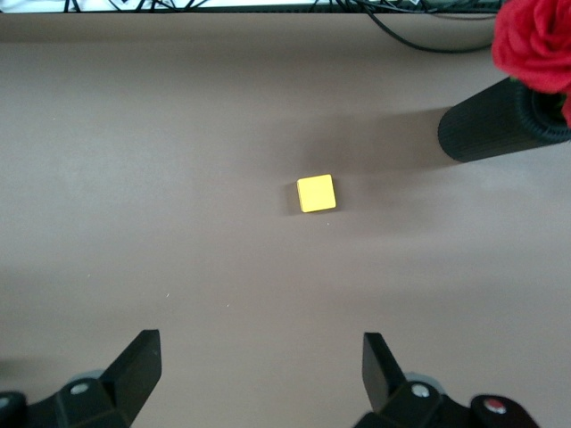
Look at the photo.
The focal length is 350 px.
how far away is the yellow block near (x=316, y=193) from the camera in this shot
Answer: Around 512 mm.
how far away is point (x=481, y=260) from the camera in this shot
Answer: Around 577 mm.
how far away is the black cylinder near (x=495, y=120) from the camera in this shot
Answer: Around 400 mm.
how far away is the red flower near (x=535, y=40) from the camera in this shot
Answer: Around 279 mm.
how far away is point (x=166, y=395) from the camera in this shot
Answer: Around 571 mm.
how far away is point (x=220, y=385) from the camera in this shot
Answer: Around 573 mm.
